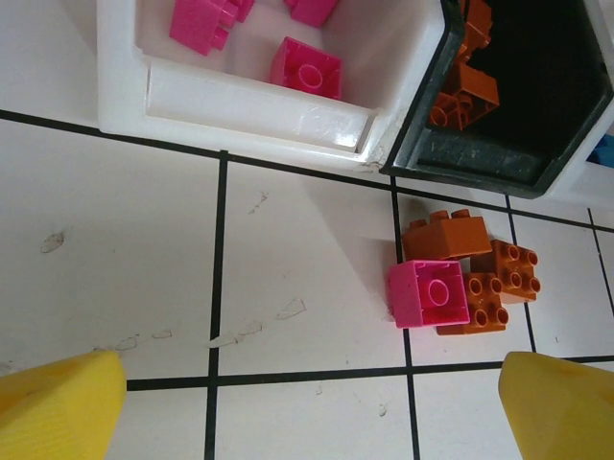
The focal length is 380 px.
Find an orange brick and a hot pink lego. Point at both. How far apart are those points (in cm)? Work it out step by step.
Orange brick: pixel (459, 237), depth ~ 18.9 cm
Hot pink lego: pixel (427, 296), depth ~ 18.3 cm
Difference in the image plane ~ 3.4 cm
Depth difference = 18.9 - 18.3 = 0.6 cm
Distance = sqrt(difference in the image plane**2 + depth difference**2) = sqrt(3.4**2 + 0.6**2) = 3.5 cm
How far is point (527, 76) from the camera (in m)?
0.235
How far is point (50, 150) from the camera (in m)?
0.148
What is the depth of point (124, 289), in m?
0.147
